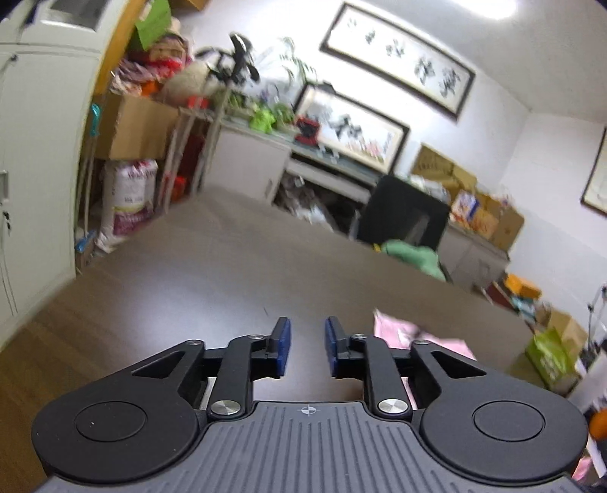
<question>What is the depth value of the towel at (402, 332)? Answer in m.</question>
<answer>The towel at (402, 332) sits 0.37 m from the camera.</answer>
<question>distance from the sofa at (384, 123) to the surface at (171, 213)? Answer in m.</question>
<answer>I don't see a sofa.</answer>
